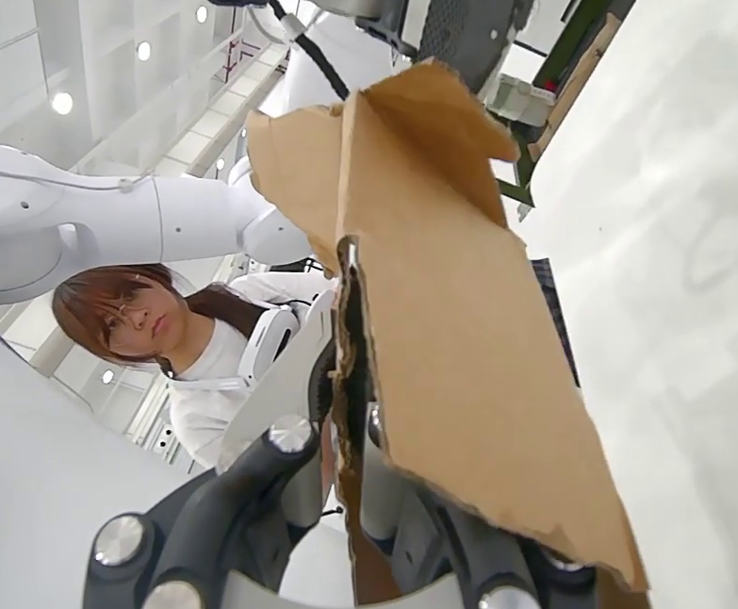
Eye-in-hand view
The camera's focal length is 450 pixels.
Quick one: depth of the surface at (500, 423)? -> roughly 7.8 cm
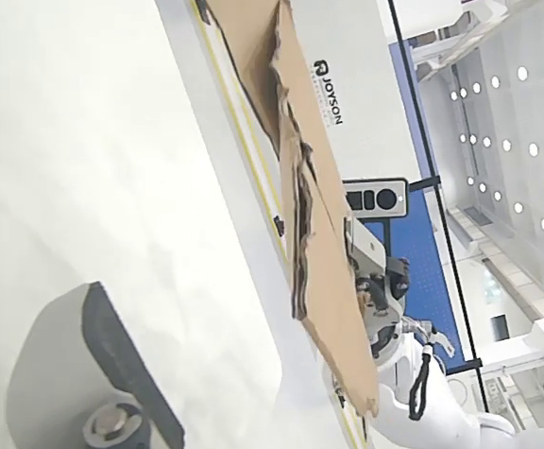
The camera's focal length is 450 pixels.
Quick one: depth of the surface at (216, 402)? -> roughly 51.1 cm
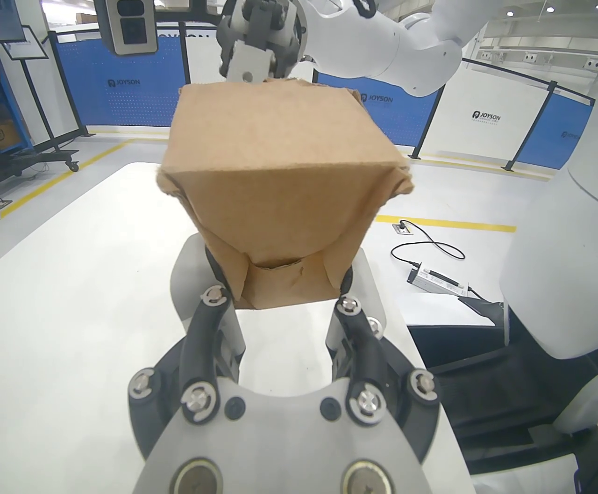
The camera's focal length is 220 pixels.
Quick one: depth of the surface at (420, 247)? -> roughly 145.0 cm
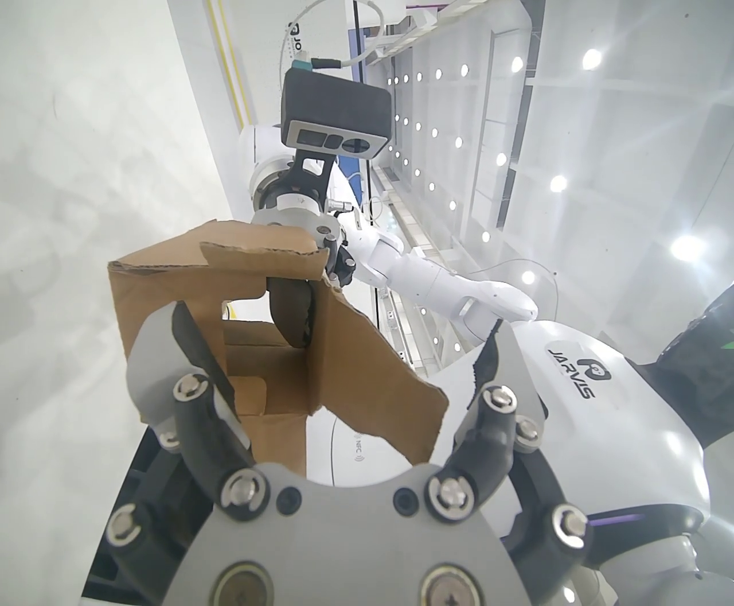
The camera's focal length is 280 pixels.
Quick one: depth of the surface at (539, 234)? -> roughly 429.4 cm
